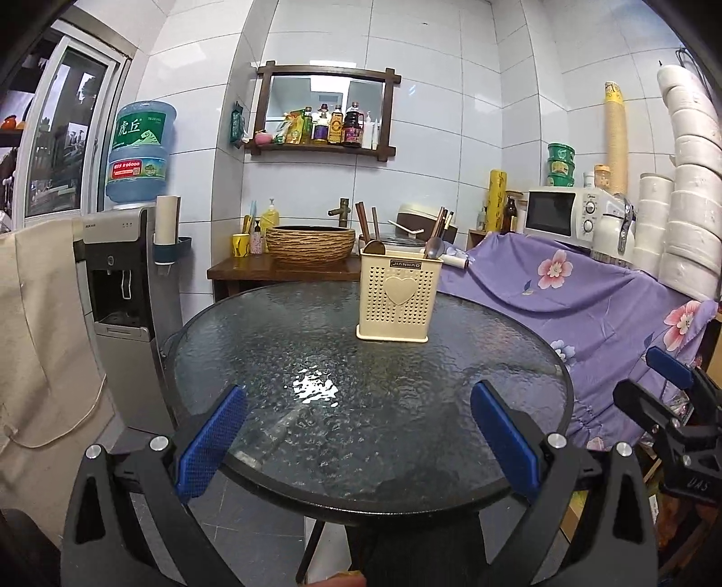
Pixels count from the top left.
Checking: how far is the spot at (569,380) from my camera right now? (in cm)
Approx. 38 centimetres
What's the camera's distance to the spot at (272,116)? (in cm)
Approx. 118 centimetres
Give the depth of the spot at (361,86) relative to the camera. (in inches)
Approx. 46 inches
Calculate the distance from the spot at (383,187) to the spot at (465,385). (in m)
Approx. 1.25 metres
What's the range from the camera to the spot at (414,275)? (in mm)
Approx. 463 millimetres
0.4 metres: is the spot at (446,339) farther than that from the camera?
Yep
